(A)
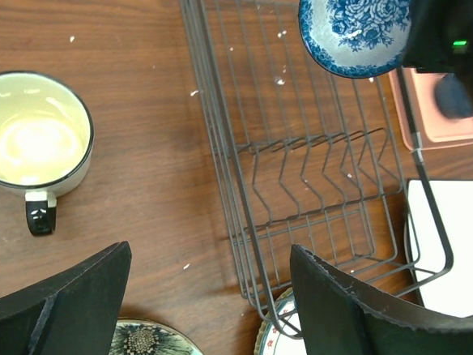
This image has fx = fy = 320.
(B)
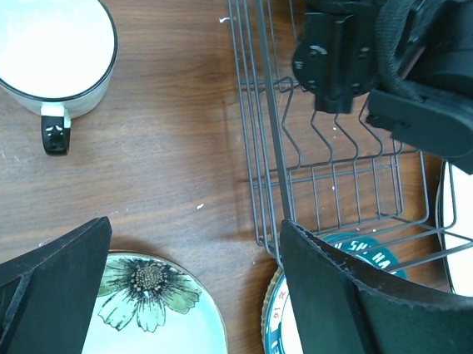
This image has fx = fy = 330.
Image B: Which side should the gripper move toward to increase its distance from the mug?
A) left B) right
B) right

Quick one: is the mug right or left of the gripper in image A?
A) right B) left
B) left

